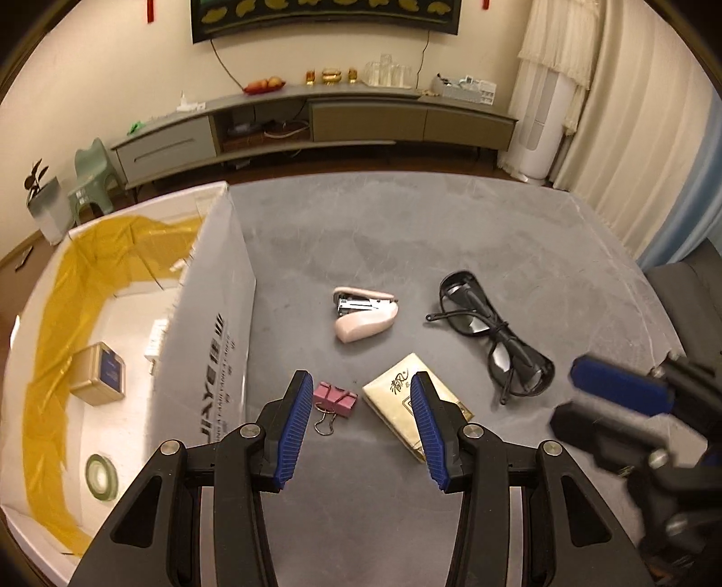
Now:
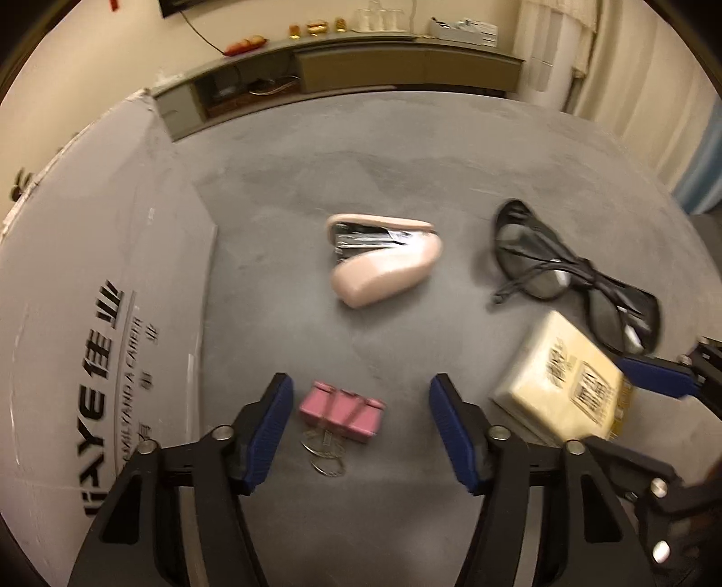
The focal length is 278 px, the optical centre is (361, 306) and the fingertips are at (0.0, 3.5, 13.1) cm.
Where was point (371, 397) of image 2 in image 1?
[351, 392]
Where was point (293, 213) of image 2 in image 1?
[309, 277]
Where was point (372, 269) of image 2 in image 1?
[357, 321]
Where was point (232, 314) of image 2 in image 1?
[268, 339]
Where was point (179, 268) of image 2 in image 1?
[242, 308]
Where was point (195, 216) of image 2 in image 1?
[248, 273]
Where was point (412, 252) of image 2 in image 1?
[381, 313]
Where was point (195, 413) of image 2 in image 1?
[244, 396]
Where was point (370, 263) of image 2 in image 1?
[356, 318]
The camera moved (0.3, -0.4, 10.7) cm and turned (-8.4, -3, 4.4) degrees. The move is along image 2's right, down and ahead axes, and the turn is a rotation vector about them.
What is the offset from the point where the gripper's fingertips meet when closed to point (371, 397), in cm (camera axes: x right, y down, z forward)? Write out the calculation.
Same point in image 1: (351, 392)
Lens distortion: small
With the camera's turn undone = (351, 392) rotated by (8.4, 3, -4.4) degrees = (371, 349)
Shift in y = 349 - 397 = -48 px
Pixels from centre = 349 - 306 = 43 px
Depth = (focal length · move down - pixels from centre · move ahead) / shift = (278 · (-0.4) - 43 · 10.7) / (-48) = (-111.2 - 460.1) / (-48) = -571.3 / (-48) = 11.9 cm
Right of the camera ≈ 0.5 cm
Down from the camera ≈ 4.1 cm
From the fingertips = (right, down, depth) - fingertips = (0.5, 4.1, 11.9) - (0.0, 3.5, 13.1) = (0.5, 0.6, -1.2) cm
Between the fingers? yes
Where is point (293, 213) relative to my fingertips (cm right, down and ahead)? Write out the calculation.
Same point in image 1: (309, 277)
Lens distortion: too large to triangulate
Estimated depth ≈ 18.5 cm
Right of the camera ≈ -4.8 cm
Down from the camera ≈ -6.5 cm
From the fingertips = (right, down, depth) - fingertips = (-4.8, -6.5, 18.5) - (0.0, 3.5, 13.1) = (-4.8, -10.0, 5.4) cm
Between the fingers? no
